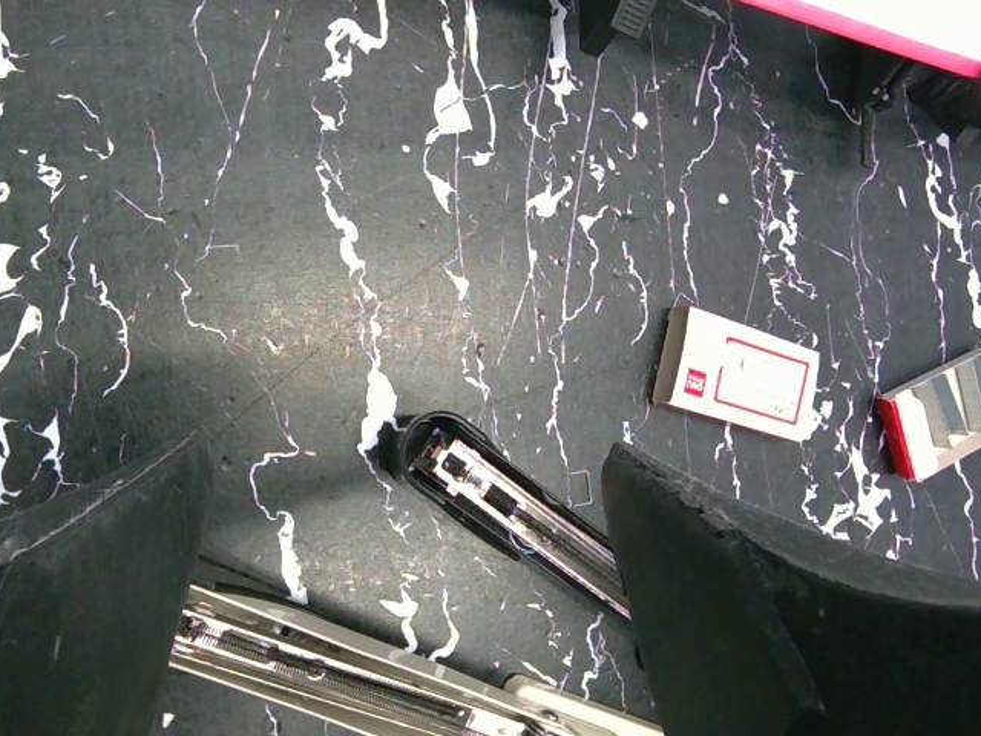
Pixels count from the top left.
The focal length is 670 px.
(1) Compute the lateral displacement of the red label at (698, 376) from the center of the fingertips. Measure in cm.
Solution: 11.2 centimeters to the right
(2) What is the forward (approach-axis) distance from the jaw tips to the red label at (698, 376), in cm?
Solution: approximately 8.0 centimeters
